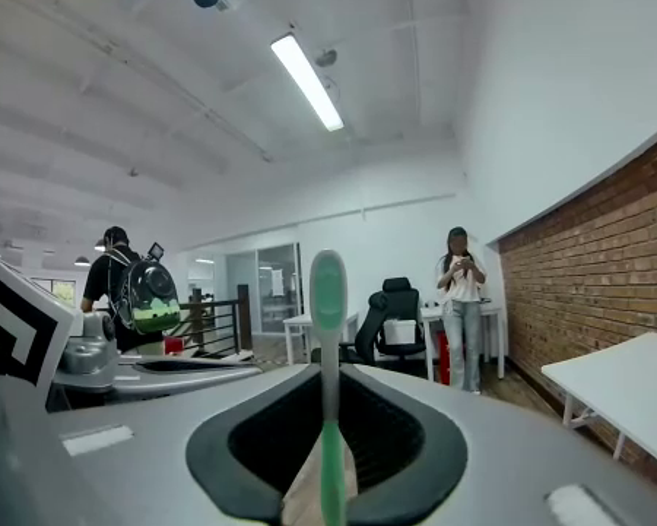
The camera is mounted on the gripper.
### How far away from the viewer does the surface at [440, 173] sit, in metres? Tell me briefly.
About 2.57m.

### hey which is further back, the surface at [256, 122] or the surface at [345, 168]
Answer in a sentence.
The surface at [345, 168] is farther.

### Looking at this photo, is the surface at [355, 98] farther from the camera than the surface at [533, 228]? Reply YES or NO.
YES.

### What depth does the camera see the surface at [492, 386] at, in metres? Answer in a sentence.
It's 1.60m away.

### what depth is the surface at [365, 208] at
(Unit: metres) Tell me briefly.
2.95m, roughly.

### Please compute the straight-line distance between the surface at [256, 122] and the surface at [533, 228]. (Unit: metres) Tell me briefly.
approx 3.22m

